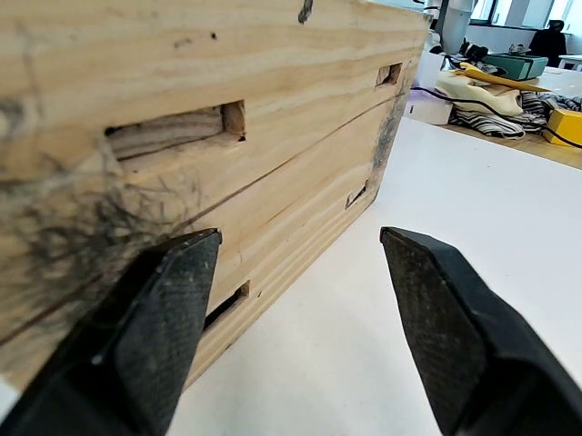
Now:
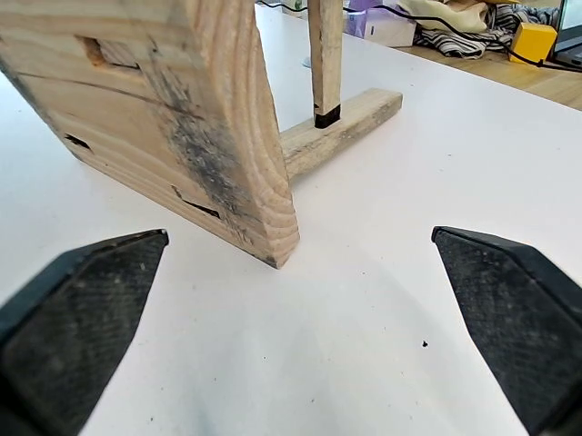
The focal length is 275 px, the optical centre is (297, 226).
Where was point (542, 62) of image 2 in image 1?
[581, 145]
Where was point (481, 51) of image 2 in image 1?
[522, 132]
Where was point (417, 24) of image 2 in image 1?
[454, 106]
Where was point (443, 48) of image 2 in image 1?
[482, 128]
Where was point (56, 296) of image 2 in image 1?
on the gripper
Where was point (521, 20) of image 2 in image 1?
[551, 106]
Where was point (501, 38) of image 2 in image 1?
[534, 121]
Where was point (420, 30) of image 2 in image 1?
[455, 111]
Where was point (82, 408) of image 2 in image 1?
on the gripper
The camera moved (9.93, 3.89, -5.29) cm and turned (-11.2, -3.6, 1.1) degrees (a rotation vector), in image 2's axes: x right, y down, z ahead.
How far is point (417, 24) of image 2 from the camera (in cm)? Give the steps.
Same point in image 1: (454, 106)
Lens distortion: small
Without the rotation = (454, 106) rotated by (11.2, 3.6, -1.1) degrees = (495, 24)
Shift in x = 495 - 417 = 78 px
Pixels from centre = 495 - 297 = 198 px
Depth = (focal length · move right - pixels from centre · move ahead) / shift = (275 · 9.93 - 198 · (-5.29)) / 78 = (2730.75 - (-1047.42)) / 78 = 3778.17 / 78 = 48.4 cm
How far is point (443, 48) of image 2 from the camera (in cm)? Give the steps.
Same point in image 1: (482, 128)
Lens distortion: small
Without the rotation = (482, 128) rotated by (11.2, 3.6, -1.1) degrees = (526, 51)
Shift in x = 526 - 443 = 83 px
Pixels from centre = 526 - 297 = 229 px
Depth = (focal length · move right - pixels from centre · move ahead) / shift = (275 · 9.93 - 229 · (-5.29)) / 83 = (2730.75 - (-1211.41)) / 83 = 3942.16 / 83 = 47.5 cm
